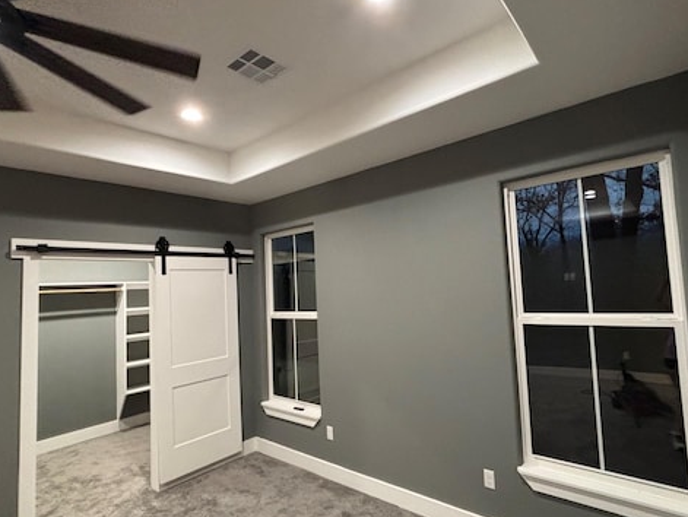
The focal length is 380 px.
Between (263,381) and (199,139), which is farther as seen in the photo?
(263,381)

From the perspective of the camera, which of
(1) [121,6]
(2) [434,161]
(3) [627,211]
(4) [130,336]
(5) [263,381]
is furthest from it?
(4) [130,336]

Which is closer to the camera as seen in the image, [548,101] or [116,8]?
[116,8]

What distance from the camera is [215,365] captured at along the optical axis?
12.2 feet

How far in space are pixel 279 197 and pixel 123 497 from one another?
9.50ft

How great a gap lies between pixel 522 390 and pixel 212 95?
265cm

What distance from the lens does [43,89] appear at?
2.29 m

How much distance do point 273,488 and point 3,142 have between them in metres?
3.07

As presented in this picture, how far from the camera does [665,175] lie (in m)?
1.84

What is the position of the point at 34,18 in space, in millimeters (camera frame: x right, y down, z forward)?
(-1068, -832, 1388)

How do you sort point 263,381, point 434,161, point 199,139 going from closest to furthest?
point 434,161
point 199,139
point 263,381

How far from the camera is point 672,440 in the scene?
179cm

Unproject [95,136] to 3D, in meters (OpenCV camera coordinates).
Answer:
(-1.70, -0.84, 2.73)

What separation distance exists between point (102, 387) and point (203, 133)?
3.58 metres

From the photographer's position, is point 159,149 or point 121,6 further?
point 159,149

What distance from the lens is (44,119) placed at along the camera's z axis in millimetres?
2538

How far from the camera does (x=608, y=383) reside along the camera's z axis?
1.99 m

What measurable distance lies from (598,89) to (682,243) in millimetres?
879

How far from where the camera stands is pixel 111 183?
3.28 m

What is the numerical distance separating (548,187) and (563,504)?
1.82 meters

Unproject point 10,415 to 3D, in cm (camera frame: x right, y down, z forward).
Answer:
(-223, 106, 266)

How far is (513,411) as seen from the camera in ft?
7.22

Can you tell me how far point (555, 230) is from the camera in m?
2.21
